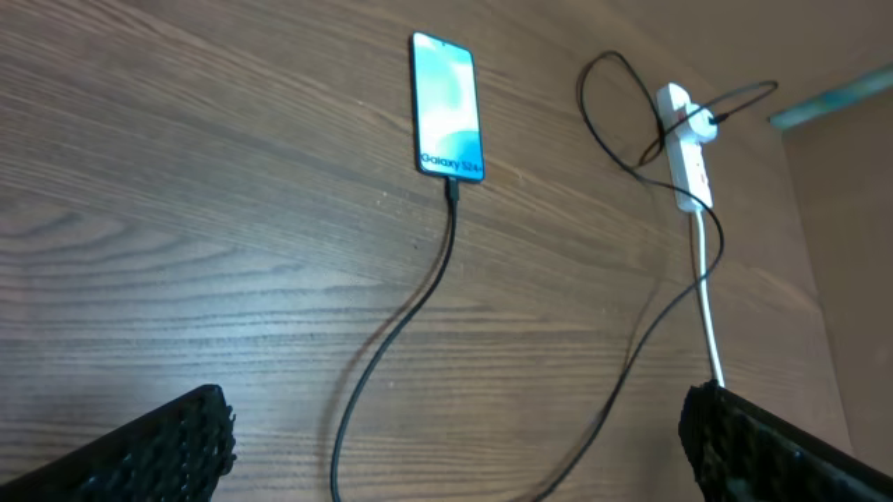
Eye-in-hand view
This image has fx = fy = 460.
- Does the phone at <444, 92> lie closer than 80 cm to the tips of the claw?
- Yes.
